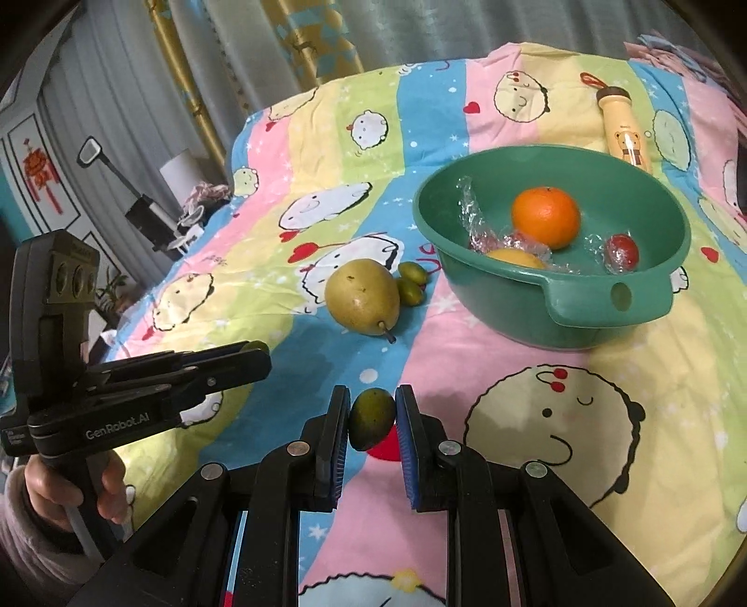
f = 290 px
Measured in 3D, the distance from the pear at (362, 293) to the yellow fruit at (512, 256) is 0.101 metres.
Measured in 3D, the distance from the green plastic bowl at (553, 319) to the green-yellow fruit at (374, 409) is 0.083 metres.
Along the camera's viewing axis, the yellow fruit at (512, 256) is 0.161 metres out.
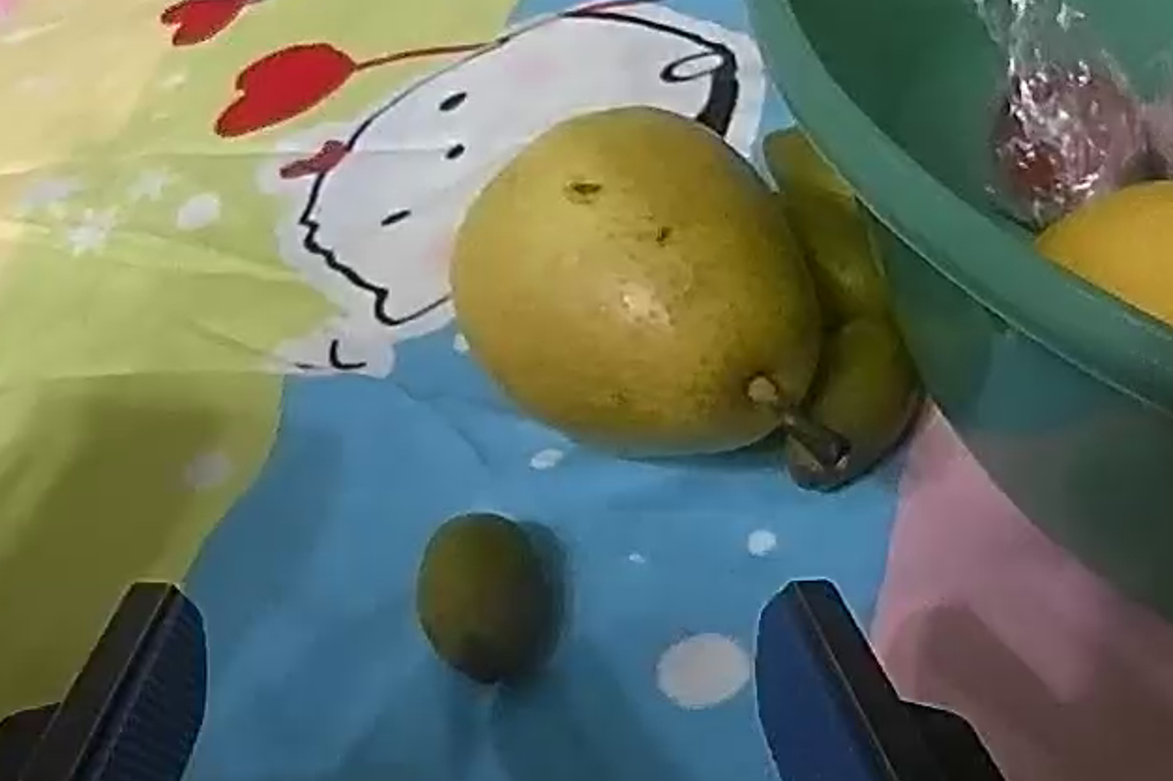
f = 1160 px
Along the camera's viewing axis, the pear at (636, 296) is 0.159 metres out.
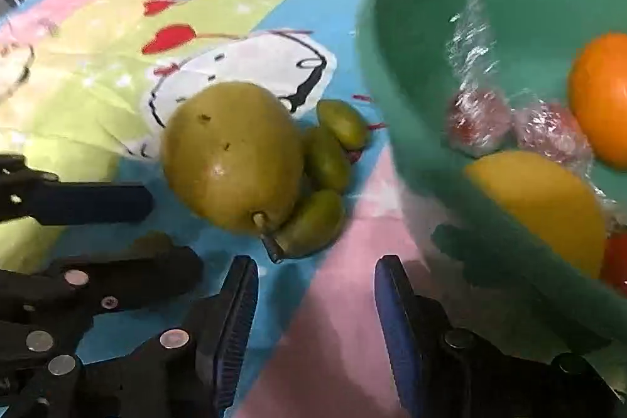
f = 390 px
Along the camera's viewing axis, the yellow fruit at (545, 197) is 0.094 metres out.
